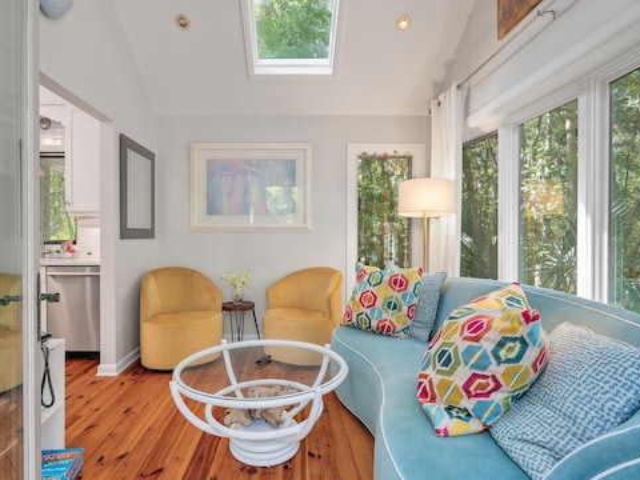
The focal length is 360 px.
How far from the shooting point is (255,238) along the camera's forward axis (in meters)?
3.63

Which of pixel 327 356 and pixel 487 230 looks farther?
pixel 487 230

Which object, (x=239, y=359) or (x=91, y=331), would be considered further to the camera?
(x=91, y=331)

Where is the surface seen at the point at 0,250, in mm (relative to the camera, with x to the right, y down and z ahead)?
(-818, 26, 841)

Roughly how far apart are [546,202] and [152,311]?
3.07m

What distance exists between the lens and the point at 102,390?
2.45 metres

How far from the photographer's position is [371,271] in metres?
2.51

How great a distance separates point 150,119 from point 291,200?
161 cm

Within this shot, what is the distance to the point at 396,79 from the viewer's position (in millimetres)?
3444

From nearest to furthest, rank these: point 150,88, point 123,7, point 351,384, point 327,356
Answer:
point 327,356 < point 351,384 < point 123,7 < point 150,88

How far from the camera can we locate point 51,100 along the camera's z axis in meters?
3.08

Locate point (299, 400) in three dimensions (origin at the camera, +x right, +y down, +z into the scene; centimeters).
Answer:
(-9, 60, 134)

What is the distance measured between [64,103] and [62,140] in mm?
482

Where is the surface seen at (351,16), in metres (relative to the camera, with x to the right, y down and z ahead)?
(0.24, -1.82, 2.97)

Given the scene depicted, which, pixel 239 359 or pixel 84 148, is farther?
pixel 84 148

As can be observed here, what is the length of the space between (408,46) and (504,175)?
1394 millimetres

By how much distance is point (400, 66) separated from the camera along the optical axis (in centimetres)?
334

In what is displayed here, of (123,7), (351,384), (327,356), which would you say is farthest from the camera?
(123,7)

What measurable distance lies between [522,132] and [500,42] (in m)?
0.64

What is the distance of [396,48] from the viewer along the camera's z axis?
10.6 ft

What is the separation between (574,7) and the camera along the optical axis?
1.96m

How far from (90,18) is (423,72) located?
2742mm

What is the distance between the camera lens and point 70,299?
2.93 meters
